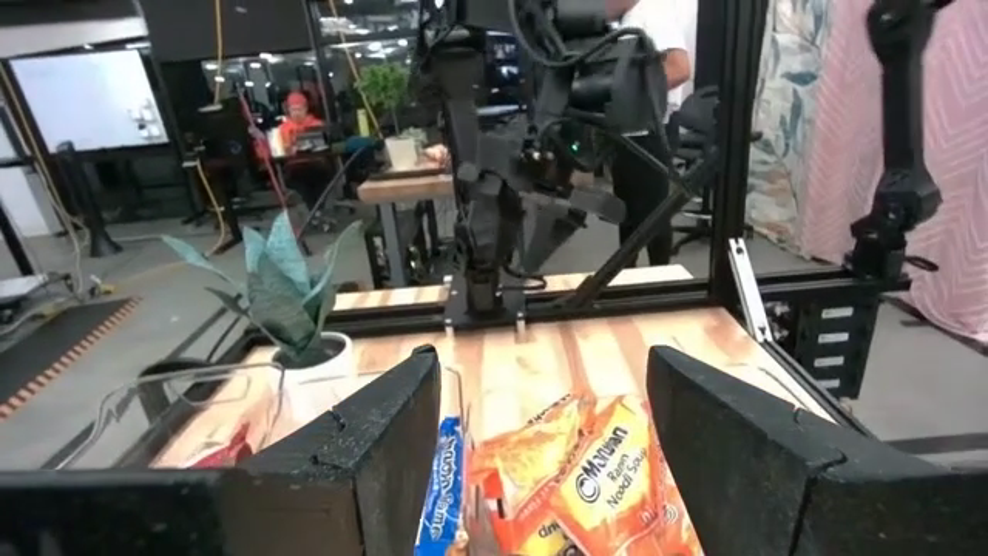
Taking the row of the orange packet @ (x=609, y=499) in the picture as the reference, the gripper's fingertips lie above it.
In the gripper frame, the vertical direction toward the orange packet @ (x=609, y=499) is down.
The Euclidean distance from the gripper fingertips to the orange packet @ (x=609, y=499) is 29.2 centimeters.
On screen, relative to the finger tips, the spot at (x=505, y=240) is higher.
